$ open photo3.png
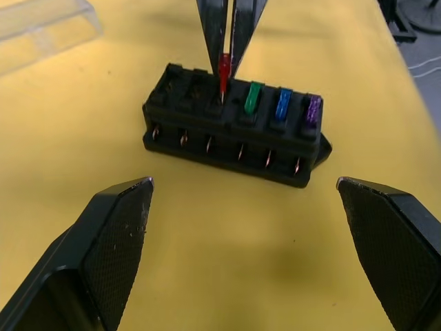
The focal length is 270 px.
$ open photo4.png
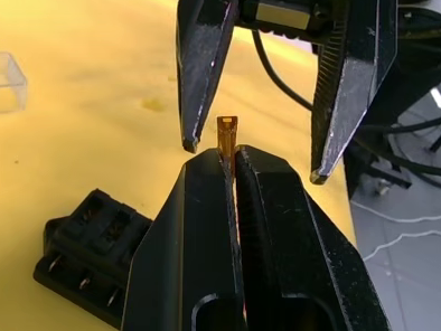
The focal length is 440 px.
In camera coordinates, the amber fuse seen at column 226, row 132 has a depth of 95 millimeters.
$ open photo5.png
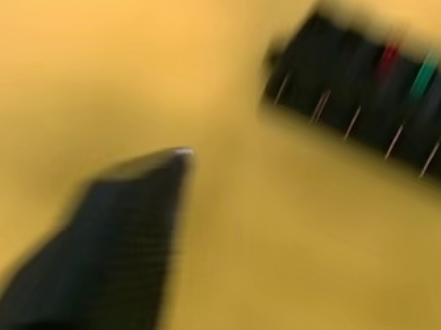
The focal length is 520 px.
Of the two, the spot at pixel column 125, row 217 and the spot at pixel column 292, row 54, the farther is the spot at pixel column 292, row 54.
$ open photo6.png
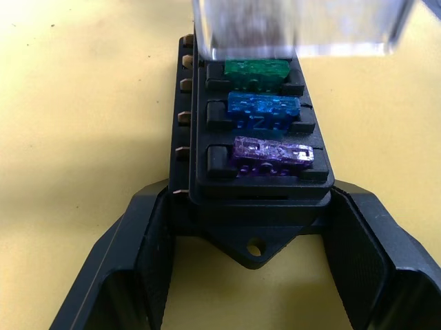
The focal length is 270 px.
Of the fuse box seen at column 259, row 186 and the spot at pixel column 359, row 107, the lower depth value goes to the fuse box seen at column 259, row 186.
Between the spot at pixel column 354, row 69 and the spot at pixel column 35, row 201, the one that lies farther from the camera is the spot at pixel column 354, row 69.
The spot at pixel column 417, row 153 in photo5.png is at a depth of 197 millimeters.
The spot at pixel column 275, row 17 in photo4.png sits 158 millimeters from the camera.
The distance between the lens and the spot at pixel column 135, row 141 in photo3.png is 166 millimeters.
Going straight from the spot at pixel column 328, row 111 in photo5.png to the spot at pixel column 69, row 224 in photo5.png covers 151 millimeters.
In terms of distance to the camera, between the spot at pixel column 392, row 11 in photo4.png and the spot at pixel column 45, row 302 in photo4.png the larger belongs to the spot at pixel column 45, row 302 in photo4.png.
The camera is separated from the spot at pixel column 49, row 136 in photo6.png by 112 millimeters.
